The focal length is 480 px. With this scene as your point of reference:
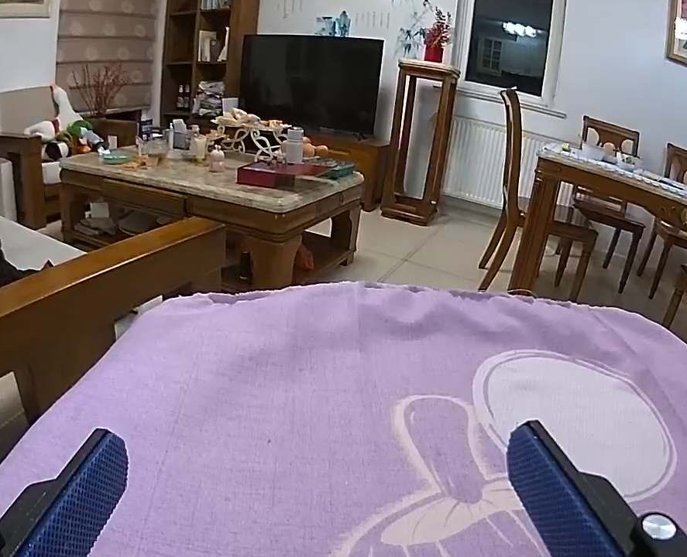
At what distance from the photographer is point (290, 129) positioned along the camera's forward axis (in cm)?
220.1

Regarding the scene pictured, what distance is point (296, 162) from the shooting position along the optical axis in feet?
6.833

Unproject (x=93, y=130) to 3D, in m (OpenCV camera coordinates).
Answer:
(-1.767, -1.083, 2.987)

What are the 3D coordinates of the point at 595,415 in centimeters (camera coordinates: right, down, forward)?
(18.6, 9.8, 30.8)

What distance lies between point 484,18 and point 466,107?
0.766m

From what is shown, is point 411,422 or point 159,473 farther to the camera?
point 411,422

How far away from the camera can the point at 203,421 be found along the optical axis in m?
0.260

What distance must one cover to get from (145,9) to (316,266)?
125.64 inches

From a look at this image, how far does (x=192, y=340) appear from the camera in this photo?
1.099 ft

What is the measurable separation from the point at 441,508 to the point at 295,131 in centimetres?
208.2

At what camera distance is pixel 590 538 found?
0.070 m

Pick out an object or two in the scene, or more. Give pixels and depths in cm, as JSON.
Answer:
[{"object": "purple cloth", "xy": [297, 401], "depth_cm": 29.1}, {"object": "coffee table", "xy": [212, 185], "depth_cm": 185.4}, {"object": "wooden sofa armrest", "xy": [34, 316], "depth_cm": 67.2}]

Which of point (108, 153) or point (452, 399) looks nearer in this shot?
point (452, 399)

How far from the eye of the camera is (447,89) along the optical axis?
310.0 centimetres

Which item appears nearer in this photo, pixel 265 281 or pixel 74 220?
pixel 265 281

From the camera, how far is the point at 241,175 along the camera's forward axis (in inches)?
74.44

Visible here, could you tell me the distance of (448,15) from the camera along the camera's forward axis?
324.6cm

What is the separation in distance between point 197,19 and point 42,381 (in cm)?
392.5
